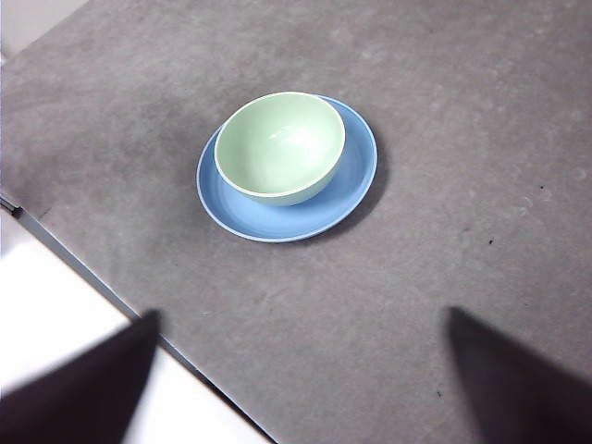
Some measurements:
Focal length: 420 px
range to the point at 370,21 - 0.580 m
estimated depth of the point at 336,298 - 0.389 m
the point at 275,401 camera depth - 0.355 m
